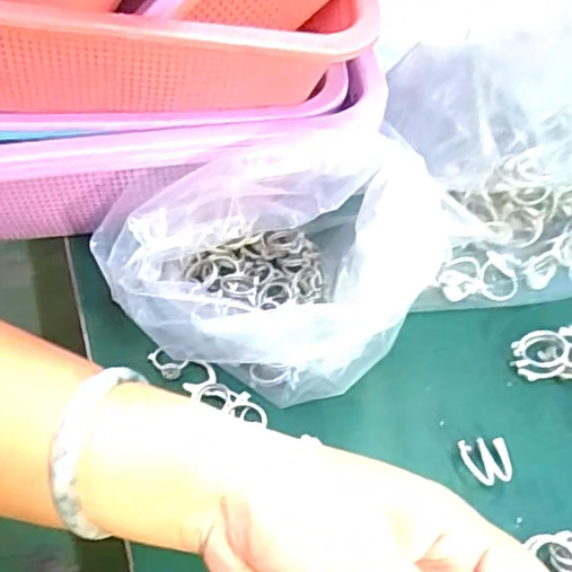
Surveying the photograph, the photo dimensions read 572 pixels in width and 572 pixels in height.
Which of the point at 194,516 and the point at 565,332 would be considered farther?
the point at 565,332

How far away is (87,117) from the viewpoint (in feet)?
1.135

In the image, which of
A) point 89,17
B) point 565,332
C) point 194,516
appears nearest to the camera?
point 194,516

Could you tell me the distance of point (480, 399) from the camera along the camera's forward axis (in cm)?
35.7

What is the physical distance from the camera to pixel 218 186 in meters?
0.338

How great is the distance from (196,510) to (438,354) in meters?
0.199

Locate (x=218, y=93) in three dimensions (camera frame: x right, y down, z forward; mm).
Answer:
(-37, -101, 358)

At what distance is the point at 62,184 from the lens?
34.8 centimetres

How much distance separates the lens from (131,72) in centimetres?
33.8

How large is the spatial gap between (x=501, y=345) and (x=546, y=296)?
0.050 meters

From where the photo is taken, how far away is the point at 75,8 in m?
0.290

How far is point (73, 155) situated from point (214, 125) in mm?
74

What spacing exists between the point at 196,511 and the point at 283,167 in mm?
187

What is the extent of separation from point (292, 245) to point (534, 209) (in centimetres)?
14.3

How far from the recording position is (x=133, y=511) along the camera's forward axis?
220mm

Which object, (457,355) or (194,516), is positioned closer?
(194,516)

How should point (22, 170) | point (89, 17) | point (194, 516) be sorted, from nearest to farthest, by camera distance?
point (194, 516) → point (89, 17) → point (22, 170)

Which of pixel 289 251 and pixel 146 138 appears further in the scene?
pixel 289 251

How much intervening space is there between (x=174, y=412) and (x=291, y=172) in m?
0.153

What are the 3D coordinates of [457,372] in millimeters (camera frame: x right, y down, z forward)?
(92, 49, 365)

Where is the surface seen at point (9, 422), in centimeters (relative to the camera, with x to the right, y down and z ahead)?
(-10.6, 5.2, 23.4)

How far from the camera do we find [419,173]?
1.066 feet

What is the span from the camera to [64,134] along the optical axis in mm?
339
